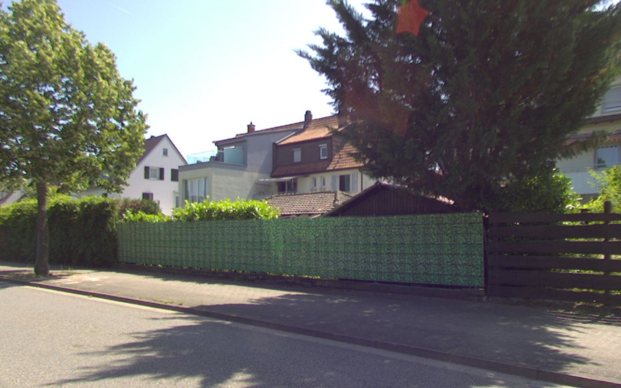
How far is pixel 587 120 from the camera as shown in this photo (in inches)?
327

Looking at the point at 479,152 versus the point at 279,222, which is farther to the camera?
the point at 279,222

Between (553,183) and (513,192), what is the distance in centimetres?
91

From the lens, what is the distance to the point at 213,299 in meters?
10.4

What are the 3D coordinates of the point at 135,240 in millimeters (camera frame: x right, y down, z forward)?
(-6068, 1601, 17815)

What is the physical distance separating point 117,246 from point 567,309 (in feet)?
49.8

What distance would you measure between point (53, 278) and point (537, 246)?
1362 centimetres

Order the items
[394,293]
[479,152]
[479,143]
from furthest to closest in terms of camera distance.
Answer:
[394,293]
[479,152]
[479,143]

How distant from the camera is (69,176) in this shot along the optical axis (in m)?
18.3

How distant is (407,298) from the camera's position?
1034 cm

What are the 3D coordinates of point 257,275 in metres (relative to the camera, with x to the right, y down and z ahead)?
(-1.46, 2.19, 14.05)

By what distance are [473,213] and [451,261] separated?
3.40 feet

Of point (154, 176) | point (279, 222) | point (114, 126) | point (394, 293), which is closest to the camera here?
point (394, 293)

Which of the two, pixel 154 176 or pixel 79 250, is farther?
pixel 154 176

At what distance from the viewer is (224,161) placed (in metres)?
44.0

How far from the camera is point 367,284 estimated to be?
448 inches

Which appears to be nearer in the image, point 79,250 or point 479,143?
point 479,143

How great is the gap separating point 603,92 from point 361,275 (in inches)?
233

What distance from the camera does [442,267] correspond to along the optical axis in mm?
10164

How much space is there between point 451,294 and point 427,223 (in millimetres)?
1477

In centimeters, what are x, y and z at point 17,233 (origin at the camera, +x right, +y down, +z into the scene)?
(-1336, 178, 2342)

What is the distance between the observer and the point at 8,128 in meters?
14.9

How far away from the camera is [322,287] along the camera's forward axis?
12107 millimetres
